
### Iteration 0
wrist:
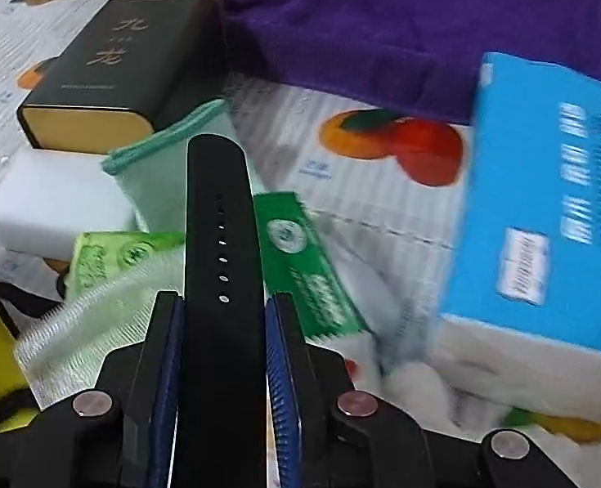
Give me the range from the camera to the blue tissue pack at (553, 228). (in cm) 16.5 cm.
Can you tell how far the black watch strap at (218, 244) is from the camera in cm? 13.0 cm.

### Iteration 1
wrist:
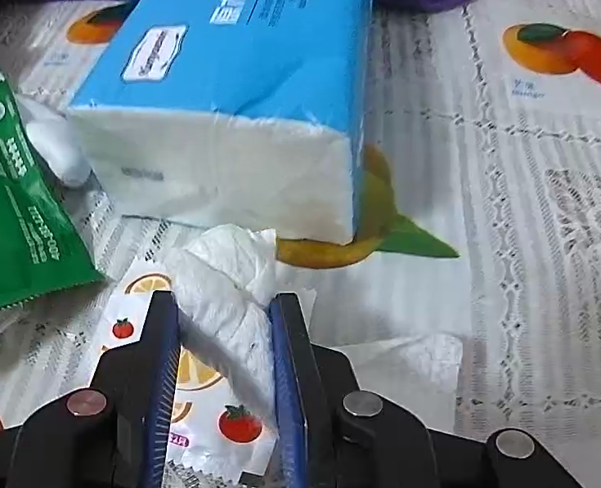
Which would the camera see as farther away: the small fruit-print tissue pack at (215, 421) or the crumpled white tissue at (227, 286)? The small fruit-print tissue pack.
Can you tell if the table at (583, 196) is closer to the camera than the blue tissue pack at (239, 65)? No.
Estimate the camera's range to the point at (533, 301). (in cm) 15.9 cm.
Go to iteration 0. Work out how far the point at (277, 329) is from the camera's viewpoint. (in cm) 10.8 cm.

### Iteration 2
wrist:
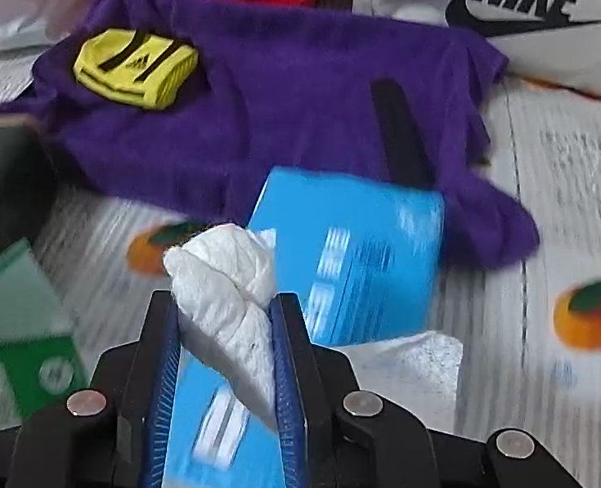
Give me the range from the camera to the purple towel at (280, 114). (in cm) 35.8 cm.
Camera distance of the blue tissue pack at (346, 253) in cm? 21.0 cm.
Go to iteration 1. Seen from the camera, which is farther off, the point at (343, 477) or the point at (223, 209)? The point at (223, 209).
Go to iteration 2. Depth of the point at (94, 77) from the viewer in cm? 36.9 cm.
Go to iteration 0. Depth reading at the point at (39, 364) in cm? 15.5 cm.
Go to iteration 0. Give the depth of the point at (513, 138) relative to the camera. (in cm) 19.5 cm.
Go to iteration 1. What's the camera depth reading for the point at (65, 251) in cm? 15.9 cm.
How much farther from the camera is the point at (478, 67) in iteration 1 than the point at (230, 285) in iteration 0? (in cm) 10.3 cm.
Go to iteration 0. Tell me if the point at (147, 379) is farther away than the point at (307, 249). No.
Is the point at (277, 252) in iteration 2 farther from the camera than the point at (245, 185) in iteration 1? Yes.
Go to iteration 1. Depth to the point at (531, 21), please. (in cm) 25.0 cm.
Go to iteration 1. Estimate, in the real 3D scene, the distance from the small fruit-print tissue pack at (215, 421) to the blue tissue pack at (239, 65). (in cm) 10.4 cm.
